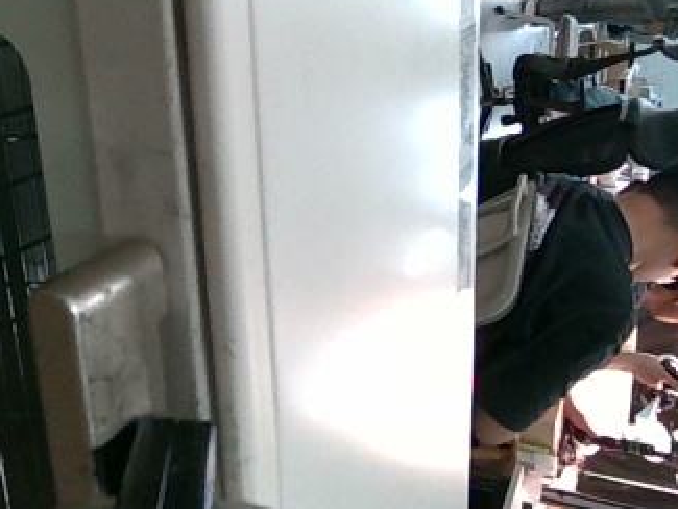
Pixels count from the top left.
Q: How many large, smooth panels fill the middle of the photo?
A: Just one
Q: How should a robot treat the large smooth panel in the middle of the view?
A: Touch it gently and avoid scraping its surface with anything hard.
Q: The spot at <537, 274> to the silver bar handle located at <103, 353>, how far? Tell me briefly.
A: Approximately 134.3 centimetres.
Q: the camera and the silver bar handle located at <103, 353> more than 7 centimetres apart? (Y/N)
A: Y
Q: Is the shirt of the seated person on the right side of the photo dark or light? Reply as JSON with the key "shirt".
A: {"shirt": "dark"}
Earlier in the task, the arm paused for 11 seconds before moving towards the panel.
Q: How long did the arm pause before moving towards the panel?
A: The arm paused for 11 seconds.
